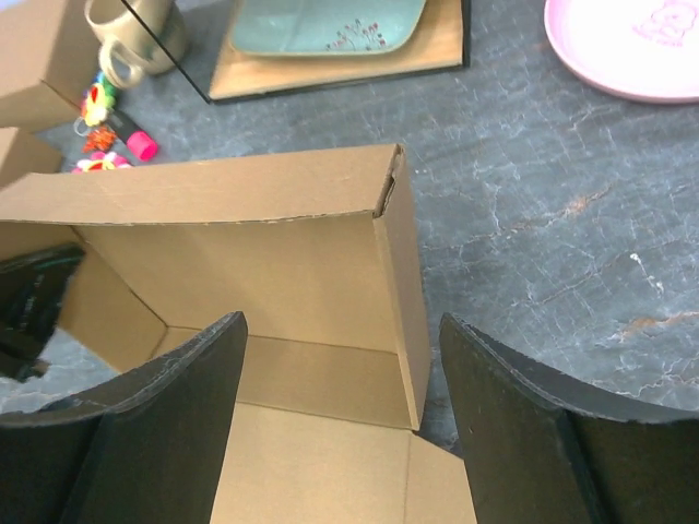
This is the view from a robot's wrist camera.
Guess how far pixel (436, 43) is from the lens. Use m. Just the number. 0.413
depth from camera for pixel (524, 169)
Use m. Just the number. 0.357
i need the depth for pixel (89, 238)
Use m. Just the number. 0.322
Pixel (292, 92) is how far from the camera? Use m. Just the number. 0.467
